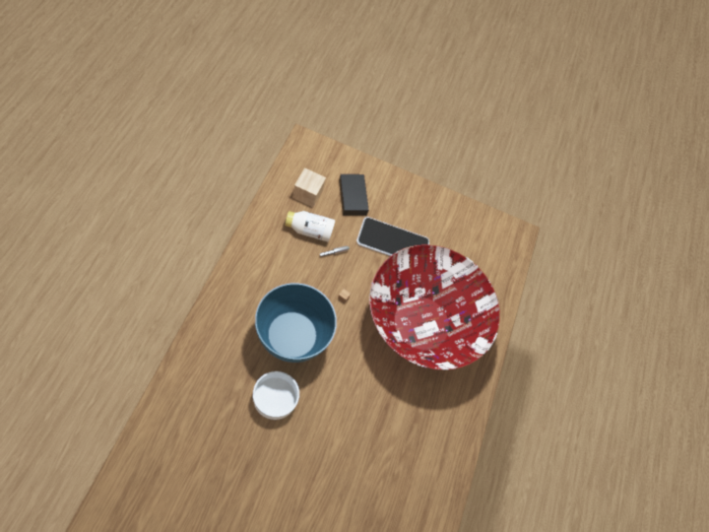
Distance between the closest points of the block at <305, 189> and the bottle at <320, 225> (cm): 3.4
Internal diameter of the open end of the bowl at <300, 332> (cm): 14.1
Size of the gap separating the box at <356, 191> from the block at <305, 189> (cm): 3.8
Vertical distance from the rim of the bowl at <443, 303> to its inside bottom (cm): 9.4
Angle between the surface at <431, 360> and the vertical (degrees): 39
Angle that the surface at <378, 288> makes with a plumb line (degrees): 32
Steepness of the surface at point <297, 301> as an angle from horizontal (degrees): 64
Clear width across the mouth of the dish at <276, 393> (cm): 7.6
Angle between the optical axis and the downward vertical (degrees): 29
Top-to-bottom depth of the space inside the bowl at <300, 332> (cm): 7.5
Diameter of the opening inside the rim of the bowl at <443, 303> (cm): 24.9
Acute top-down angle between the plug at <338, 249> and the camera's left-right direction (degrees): 21
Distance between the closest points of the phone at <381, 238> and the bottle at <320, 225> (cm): 5.6
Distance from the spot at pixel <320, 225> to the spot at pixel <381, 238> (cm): 13.9
